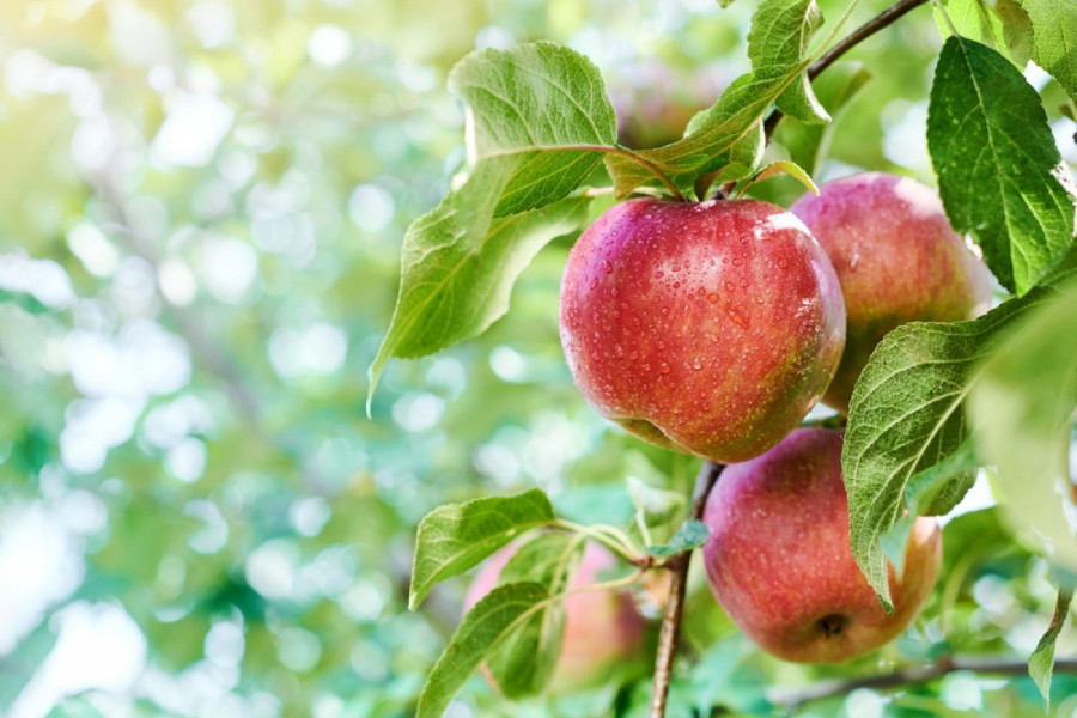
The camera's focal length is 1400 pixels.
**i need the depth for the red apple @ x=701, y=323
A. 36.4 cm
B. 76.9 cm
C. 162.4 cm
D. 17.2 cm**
A

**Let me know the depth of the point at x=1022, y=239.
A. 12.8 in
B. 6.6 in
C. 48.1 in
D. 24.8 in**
A

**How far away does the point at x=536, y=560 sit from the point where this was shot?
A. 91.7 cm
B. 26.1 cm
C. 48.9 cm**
C

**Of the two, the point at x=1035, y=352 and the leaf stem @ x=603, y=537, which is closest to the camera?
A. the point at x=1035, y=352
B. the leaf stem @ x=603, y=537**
A

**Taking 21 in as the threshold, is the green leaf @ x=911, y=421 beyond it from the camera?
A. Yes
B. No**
B

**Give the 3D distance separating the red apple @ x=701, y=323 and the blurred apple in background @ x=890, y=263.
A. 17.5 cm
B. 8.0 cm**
B

